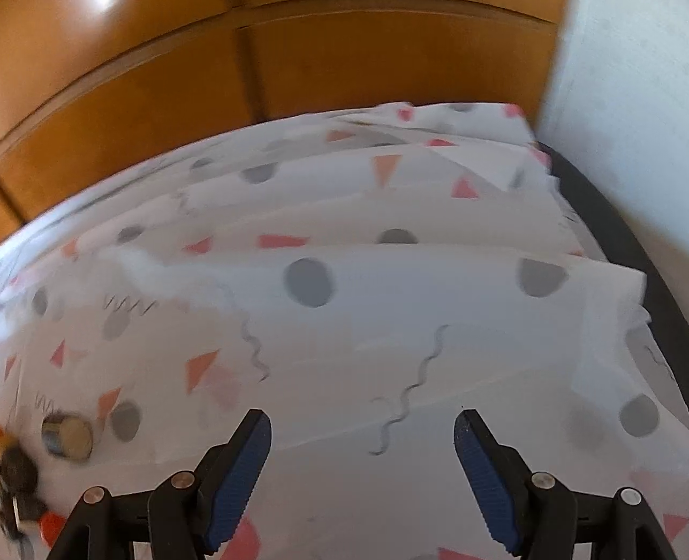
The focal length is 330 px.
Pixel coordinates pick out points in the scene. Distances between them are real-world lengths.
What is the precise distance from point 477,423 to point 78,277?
0.35 m

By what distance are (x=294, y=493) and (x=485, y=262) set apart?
163 millimetres

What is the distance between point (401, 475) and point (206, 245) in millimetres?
213

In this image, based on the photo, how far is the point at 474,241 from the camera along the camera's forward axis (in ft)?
0.80

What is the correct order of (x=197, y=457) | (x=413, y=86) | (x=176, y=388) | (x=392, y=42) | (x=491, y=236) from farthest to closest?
(x=413, y=86) > (x=392, y=42) > (x=491, y=236) > (x=176, y=388) > (x=197, y=457)

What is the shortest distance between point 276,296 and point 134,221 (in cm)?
17.3

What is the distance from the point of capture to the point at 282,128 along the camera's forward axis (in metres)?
0.34

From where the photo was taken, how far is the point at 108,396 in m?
0.19

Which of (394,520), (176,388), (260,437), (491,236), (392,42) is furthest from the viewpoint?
(392,42)

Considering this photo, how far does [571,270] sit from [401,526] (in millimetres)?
169

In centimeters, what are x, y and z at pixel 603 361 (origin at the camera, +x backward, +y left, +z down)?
(-14.3, -14.9, 4.1)

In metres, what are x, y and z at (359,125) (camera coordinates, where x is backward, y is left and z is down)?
(-0.320, -0.014, -0.164)

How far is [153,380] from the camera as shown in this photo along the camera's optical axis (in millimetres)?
192

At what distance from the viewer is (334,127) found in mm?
332

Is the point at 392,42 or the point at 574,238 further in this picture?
the point at 392,42

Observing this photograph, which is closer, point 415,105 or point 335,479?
point 335,479

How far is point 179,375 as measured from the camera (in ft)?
0.64

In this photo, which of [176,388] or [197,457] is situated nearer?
[197,457]

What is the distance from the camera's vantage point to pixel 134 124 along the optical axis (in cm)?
28.9

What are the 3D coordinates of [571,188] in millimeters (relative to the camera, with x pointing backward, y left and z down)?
(-296, -249, -112)

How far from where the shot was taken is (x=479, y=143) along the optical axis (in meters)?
0.27

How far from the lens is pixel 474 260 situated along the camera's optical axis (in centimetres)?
17.2

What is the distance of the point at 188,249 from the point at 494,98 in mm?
401
